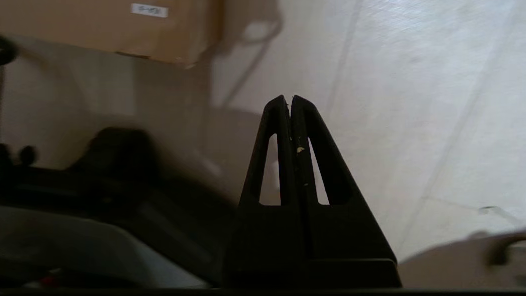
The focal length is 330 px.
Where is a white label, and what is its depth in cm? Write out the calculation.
Position in the image: (149, 10)
Edge pixels: (131, 7), (168, 13)
Size in the image = √((168 − 131)² + (13 − 7)²) = 37 px
Physical size ≈ 4.3 cm
Depth = focal length × physical size / size in the image = 330 × 4.3 / 37 = 38.4 cm
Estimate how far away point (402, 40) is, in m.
0.47
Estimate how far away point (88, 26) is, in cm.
37.9
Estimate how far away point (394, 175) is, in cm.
57.1
